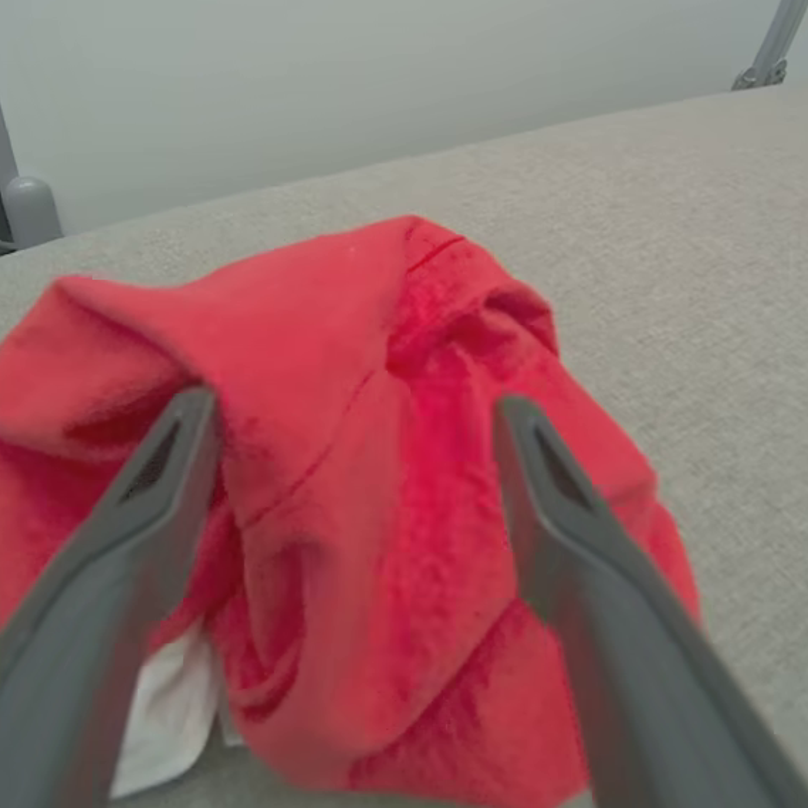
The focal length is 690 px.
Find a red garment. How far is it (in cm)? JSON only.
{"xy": [355, 337], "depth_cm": 13.2}
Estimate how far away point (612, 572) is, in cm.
7.2
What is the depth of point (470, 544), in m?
0.134
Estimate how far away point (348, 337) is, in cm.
13.1
